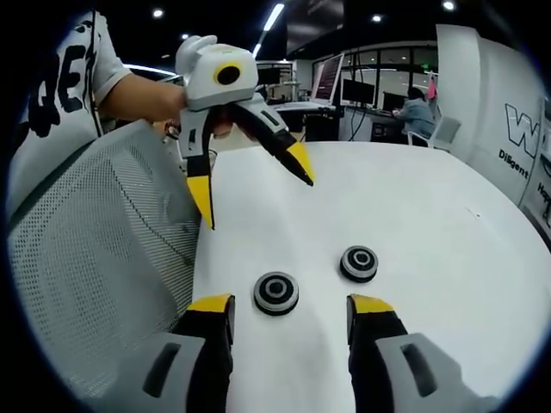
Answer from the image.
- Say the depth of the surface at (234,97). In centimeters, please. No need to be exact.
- 16 centimeters
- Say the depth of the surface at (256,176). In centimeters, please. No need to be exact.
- 37 centimeters
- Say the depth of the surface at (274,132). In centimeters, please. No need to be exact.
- 18 centimeters
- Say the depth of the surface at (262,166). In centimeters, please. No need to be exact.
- 41 centimeters
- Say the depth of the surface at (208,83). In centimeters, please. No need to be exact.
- 13 centimeters
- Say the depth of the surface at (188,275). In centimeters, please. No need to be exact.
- 20 centimeters
